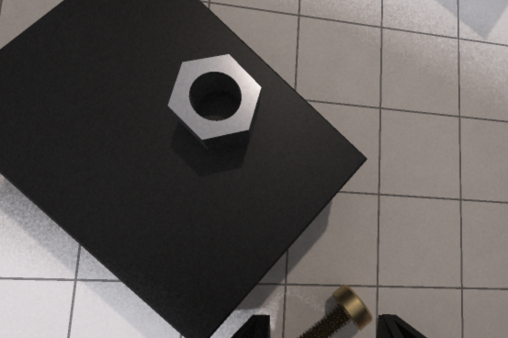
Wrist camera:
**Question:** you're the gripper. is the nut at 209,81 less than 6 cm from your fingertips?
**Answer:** no

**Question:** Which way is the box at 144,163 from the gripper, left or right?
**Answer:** For the box at 144,163, it's left.

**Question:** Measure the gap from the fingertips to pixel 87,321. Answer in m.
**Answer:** 0.08 m in a straight line.

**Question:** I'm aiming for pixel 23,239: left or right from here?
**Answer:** I'm going with left.

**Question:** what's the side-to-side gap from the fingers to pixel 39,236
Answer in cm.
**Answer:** Best guess: 10 cm left.

